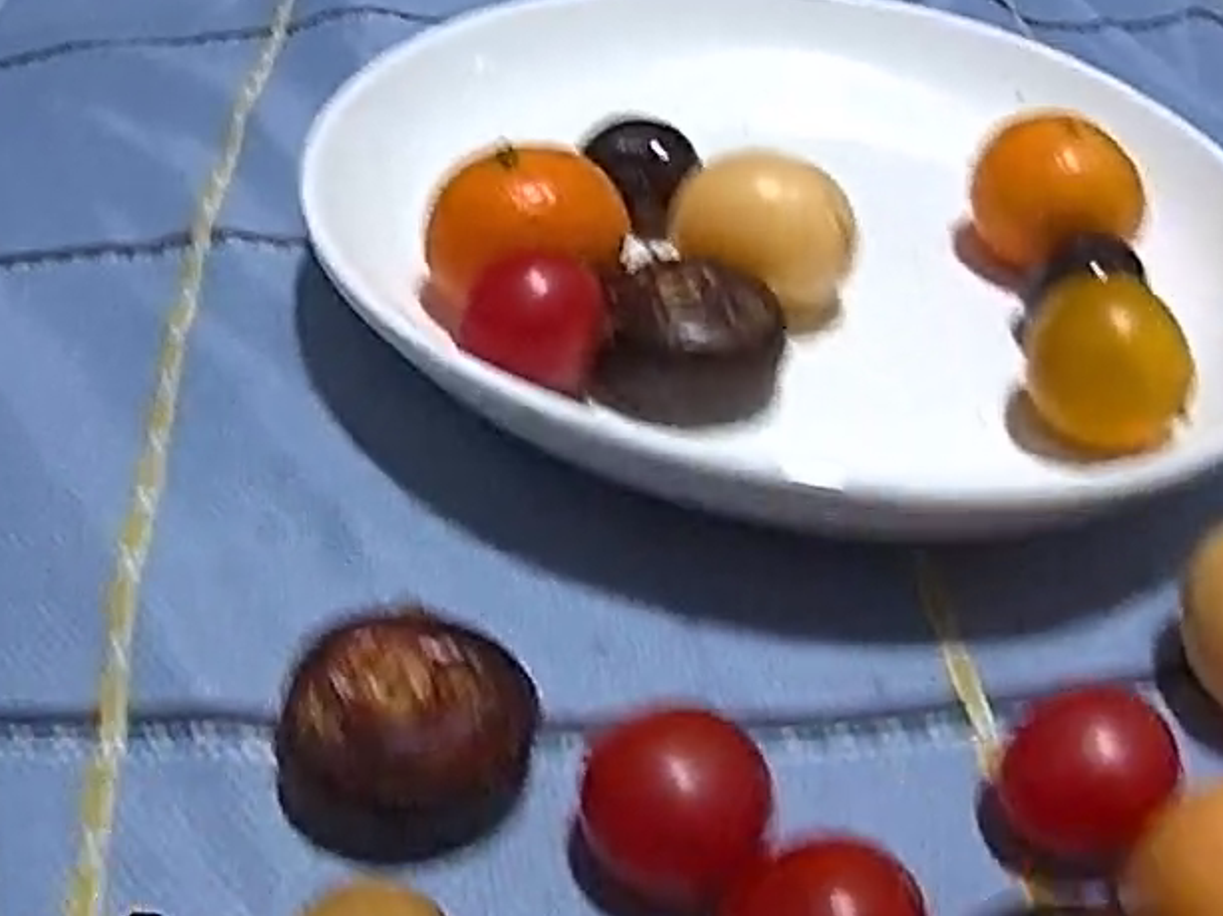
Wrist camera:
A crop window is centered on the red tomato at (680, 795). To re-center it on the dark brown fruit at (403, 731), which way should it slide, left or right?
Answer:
Left
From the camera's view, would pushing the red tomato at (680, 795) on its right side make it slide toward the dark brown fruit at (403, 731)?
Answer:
Yes
